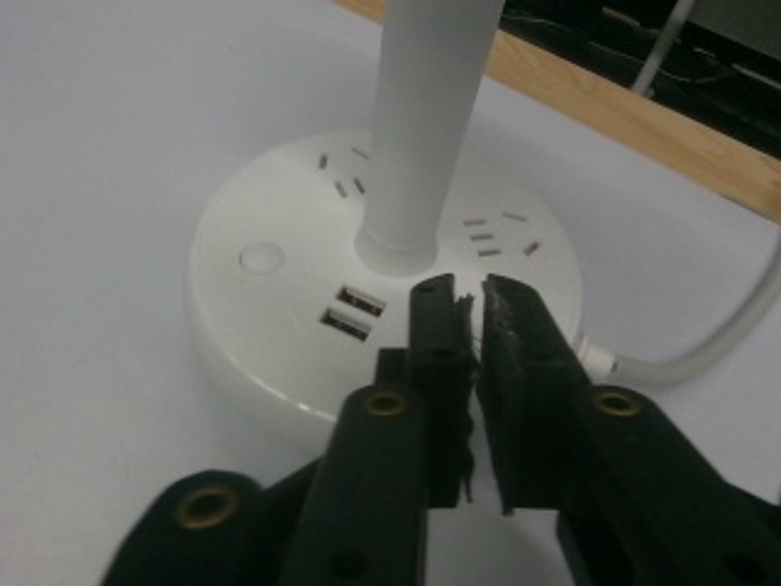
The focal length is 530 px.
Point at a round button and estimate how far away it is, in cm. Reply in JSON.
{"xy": [259, 257], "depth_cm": 14.6}
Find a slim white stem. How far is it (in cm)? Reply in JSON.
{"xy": [425, 120], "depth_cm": 11.4}
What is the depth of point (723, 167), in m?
0.305
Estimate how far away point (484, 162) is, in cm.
18.8
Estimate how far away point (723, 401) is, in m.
0.179
